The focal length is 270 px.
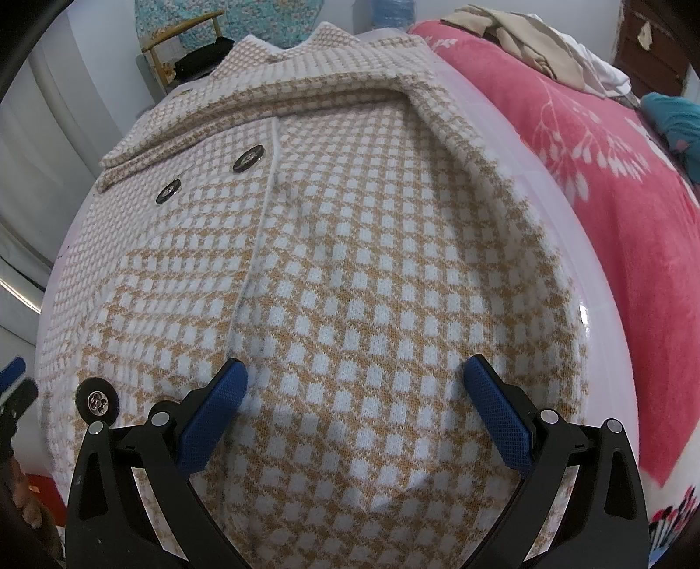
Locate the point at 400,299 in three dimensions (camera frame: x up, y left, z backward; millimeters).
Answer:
(-4, -18, -112)

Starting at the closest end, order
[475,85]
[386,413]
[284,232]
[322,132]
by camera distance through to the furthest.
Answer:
[386,413] → [284,232] → [322,132] → [475,85]

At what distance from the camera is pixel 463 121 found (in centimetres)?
15.2

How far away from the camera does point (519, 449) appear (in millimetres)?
56

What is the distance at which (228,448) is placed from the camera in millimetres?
88

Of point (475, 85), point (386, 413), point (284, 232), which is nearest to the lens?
point (386, 413)

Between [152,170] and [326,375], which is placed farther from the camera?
[152,170]

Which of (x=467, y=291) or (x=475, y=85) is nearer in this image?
(x=467, y=291)

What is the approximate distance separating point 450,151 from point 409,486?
0.180 metres

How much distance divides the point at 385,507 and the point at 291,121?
0.845 ft

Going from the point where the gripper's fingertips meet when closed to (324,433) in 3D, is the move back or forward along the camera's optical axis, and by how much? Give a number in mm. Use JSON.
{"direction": "back", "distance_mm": 38}

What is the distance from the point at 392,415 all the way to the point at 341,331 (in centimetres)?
3.9

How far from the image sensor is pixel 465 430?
0.088 metres

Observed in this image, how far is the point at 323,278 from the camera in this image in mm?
116

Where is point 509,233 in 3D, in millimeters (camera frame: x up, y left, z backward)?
(27, -75, -115)

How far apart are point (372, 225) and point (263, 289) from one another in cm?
6.0

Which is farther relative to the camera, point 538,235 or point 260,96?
point 260,96

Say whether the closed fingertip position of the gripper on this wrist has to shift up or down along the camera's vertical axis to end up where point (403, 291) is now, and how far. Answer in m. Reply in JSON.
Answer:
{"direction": "up", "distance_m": 0.035}

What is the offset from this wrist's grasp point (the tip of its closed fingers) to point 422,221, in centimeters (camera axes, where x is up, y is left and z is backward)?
(7.1, -3.2, -0.3)

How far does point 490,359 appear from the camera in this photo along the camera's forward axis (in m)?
0.101

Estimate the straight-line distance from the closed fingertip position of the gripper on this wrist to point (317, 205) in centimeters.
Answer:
8.2

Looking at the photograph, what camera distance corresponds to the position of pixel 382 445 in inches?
3.48

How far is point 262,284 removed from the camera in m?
0.112

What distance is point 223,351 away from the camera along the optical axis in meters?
0.096

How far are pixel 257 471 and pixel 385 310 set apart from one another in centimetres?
8.6

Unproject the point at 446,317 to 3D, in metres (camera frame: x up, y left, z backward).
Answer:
(-0.012, -0.037, -0.108)
